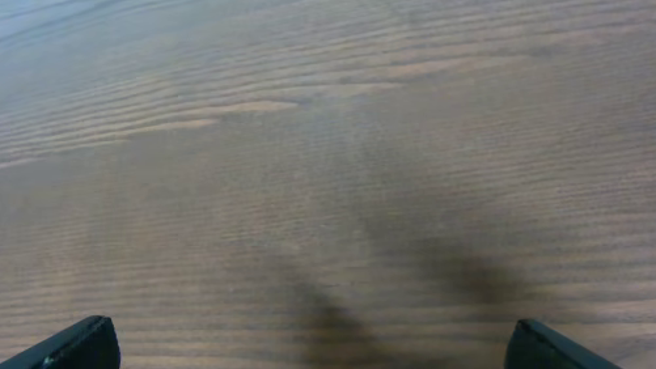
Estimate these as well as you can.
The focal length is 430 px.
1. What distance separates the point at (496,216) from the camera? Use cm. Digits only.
22.4
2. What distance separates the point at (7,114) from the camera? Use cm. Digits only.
38.0
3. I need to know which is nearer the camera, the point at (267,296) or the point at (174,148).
point at (267,296)
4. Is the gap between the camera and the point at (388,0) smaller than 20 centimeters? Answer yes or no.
No
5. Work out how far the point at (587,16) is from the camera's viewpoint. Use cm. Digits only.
30.0
